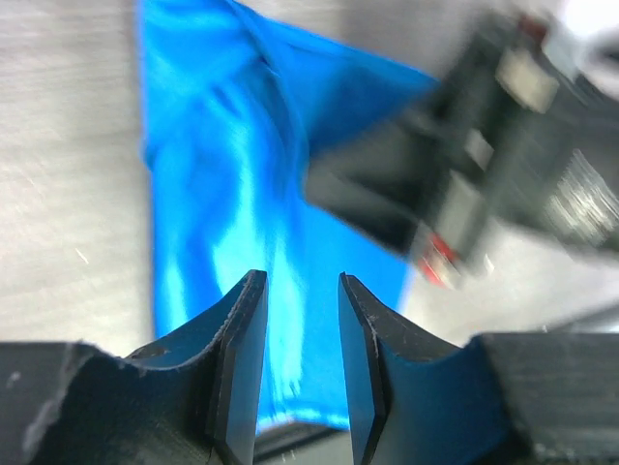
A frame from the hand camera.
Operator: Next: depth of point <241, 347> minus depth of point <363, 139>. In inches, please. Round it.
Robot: approx. -3 inches
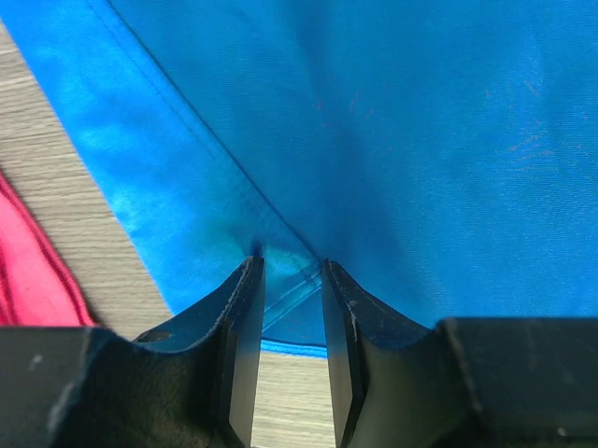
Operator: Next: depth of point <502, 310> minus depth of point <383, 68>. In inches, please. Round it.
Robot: approx. 1 inch
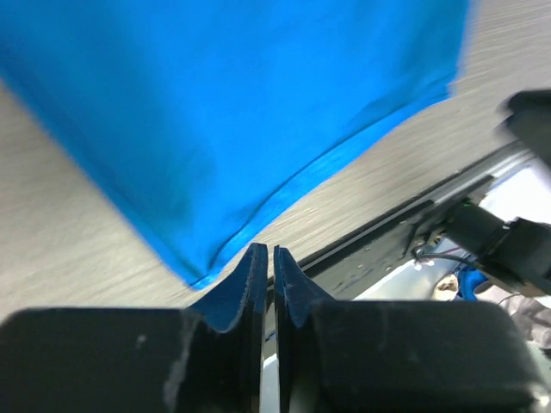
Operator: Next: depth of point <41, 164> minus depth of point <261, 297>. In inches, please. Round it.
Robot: approx. 1 inch
